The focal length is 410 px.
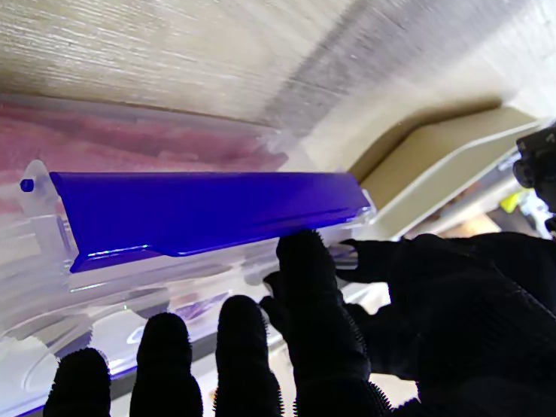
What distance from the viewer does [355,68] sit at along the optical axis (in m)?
0.224

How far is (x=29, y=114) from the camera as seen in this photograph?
133mm

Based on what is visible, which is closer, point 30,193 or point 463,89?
point 30,193

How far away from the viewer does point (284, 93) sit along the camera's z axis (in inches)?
8.28

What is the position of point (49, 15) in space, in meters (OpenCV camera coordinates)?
(-0.064, -0.054, 0.116)

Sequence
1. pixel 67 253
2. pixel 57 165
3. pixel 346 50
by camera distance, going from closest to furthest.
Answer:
pixel 67 253
pixel 57 165
pixel 346 50

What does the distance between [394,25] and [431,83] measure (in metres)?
0.105

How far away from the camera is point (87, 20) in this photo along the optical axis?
0.123 metres

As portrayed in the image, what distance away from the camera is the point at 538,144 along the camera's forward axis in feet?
0.744

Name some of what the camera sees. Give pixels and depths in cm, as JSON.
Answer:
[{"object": "blue clip", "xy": [206, 211], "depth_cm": 12.6}, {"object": "bacon", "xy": [108, 143], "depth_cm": 16.2}]

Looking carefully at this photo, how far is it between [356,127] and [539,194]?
0.404 feet

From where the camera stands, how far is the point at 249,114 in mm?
211

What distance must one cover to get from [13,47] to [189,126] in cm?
7.8

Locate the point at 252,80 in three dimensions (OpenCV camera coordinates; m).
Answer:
(-0.012, -0.058, 0.188)

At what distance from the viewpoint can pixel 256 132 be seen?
0.714 ft

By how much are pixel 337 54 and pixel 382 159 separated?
0.211 metres

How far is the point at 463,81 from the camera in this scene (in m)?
0.328

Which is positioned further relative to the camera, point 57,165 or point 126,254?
point 57,165
